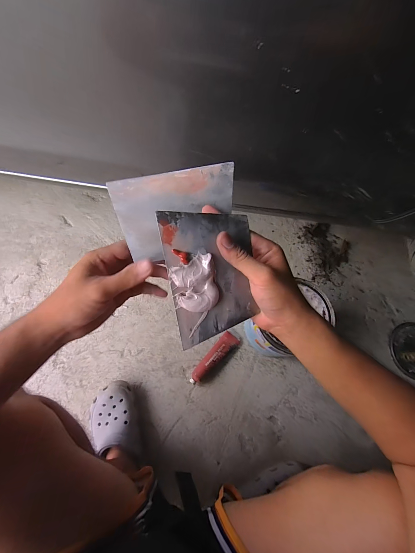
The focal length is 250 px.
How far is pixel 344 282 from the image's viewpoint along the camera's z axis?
0.76 metres

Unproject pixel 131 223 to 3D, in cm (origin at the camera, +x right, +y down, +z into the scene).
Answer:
(-8.8, -6.2, 29.0)

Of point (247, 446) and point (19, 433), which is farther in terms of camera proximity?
point (247, 446)

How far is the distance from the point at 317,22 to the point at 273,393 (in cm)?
83.6

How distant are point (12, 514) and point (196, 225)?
1.300 ft

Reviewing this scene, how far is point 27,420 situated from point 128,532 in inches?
9.06

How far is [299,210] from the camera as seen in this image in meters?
0.48

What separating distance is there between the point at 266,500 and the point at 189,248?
36.9 cm

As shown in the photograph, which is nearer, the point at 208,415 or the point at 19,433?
the point at 19,433

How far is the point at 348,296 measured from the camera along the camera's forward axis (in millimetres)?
746

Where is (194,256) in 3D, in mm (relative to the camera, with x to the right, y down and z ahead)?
(-14, -21, 260)

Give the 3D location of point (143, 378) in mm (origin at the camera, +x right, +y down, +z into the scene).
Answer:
(-174, 278, 678)

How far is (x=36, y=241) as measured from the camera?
834 millimetres

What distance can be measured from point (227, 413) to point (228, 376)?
0.297 feet

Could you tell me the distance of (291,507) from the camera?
31.8cm

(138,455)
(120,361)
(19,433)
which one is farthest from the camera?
(120,361)

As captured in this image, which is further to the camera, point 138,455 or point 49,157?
point 49,157

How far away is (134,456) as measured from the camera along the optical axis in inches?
21.90

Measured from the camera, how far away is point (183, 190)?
0.931ft

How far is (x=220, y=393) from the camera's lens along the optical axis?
2.187 feet

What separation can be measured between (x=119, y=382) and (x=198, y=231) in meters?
0.54

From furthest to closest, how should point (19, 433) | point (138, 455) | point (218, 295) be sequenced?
1. point (138, 455)
2. point (19, 433)
3. point (218, 295)

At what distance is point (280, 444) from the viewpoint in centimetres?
63.5
